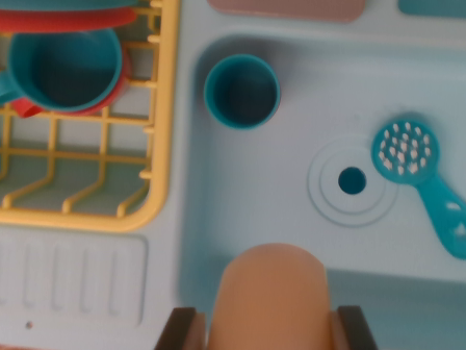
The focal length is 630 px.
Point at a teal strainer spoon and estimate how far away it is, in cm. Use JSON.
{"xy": [426, 179], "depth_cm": 38.5}
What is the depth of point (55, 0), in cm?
30.4
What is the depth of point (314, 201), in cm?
41.3
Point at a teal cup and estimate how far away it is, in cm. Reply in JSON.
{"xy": [241, 93], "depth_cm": 39.9}
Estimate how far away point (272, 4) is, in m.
0.33
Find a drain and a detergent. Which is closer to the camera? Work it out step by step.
Drain: at (353, 180), depth ~ 41.2 cm
Detergent: at (274, 294), depth ~ 14.3 cm
Depths: 14.3 < 41.2
Answer: detergent
